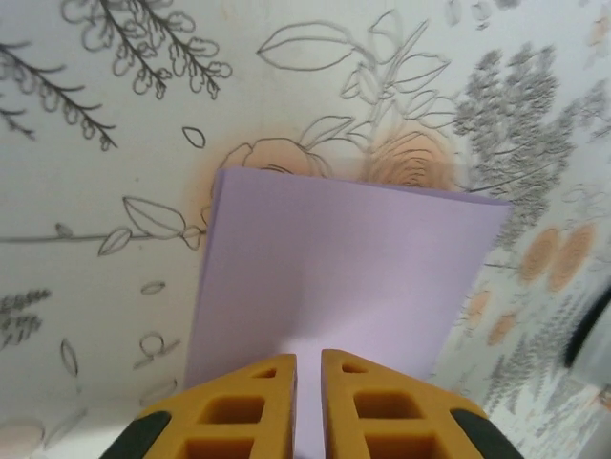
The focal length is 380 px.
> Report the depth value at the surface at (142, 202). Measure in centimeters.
6.5
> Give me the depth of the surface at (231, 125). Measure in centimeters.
6.8
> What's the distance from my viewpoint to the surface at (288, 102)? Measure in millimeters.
72
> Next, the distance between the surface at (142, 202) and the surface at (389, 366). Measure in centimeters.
10.3
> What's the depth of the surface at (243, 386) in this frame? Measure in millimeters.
73
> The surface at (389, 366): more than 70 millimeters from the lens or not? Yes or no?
yes
